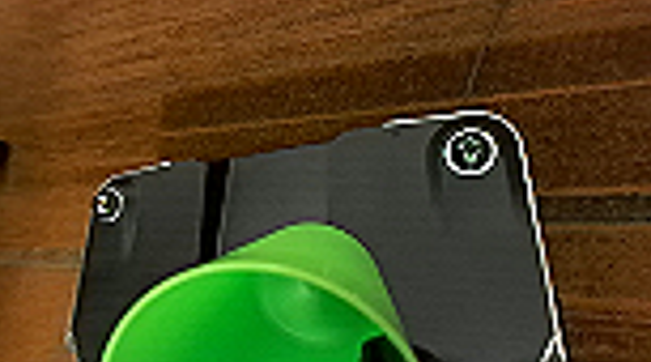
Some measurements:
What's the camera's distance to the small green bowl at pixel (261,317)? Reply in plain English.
The camera is separated from the small green bowl at pixel (261,317) by 169 millimetres.
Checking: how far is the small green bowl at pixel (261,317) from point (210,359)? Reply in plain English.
Taking depth into account, the small green bowl at pixel (261,317) and point (210,359) are 26 millimetres apart.
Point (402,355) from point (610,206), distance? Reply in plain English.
In the real scene, point (402,355) and point (610,206) are separated by 656 millimetres, point to point.
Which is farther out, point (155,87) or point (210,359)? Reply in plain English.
Between point (210,359) and point (155,87), the one that lies farther from the camera is point (155,87).
